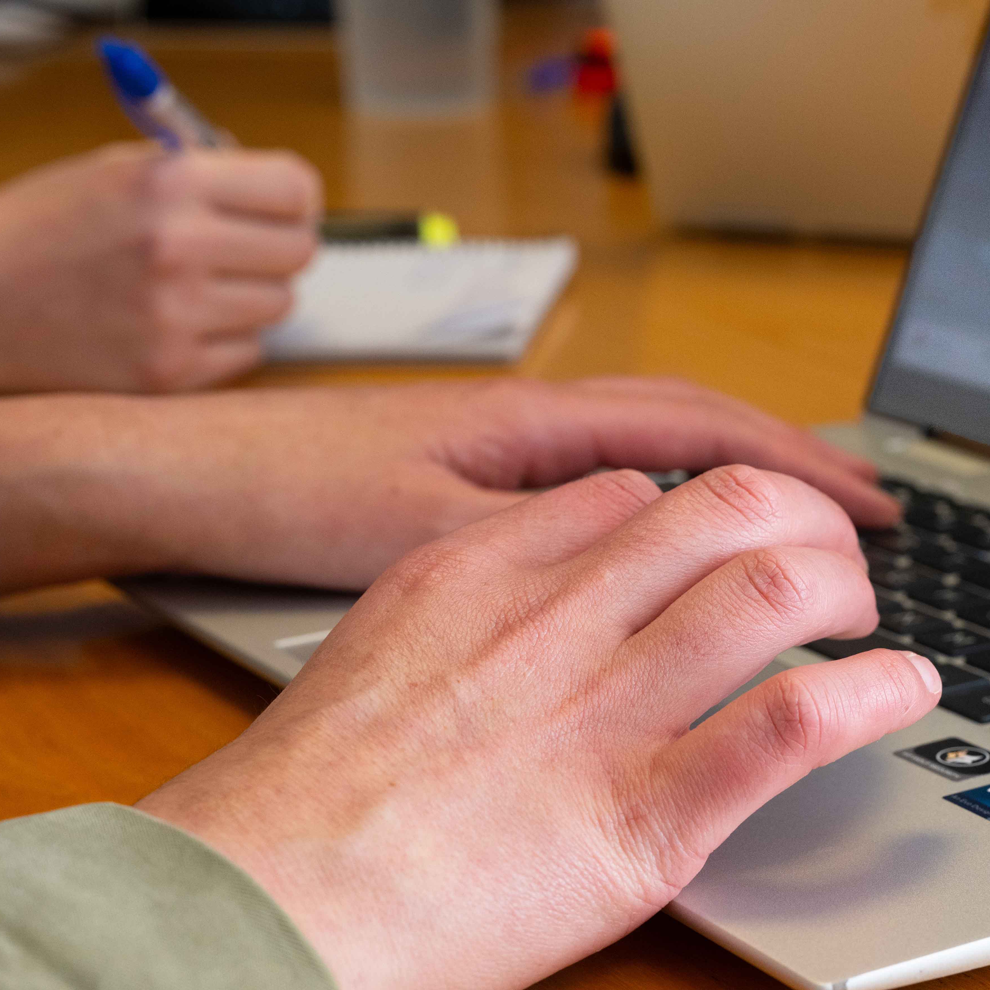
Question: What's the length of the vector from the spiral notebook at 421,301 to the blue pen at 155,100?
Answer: The distance is about 131 millimeters.

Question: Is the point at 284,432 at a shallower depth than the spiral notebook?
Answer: Yep.

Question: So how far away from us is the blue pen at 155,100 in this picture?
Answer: 907 millimeters or so.

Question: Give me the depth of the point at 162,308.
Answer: The depth is 880 millimeters.

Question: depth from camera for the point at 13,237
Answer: Somewhere near 892 millimeters.

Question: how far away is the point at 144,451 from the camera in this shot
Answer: The depth is 683 millimeters.

